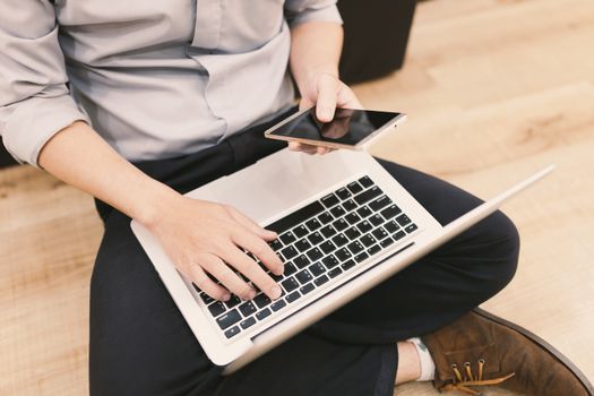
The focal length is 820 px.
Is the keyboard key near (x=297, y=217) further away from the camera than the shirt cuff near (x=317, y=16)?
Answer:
No
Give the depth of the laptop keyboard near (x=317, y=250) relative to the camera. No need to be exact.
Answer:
99 cm
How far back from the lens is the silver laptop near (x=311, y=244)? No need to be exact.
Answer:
99 cm
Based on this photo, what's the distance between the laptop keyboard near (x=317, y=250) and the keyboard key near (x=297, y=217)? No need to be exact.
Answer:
5 cm
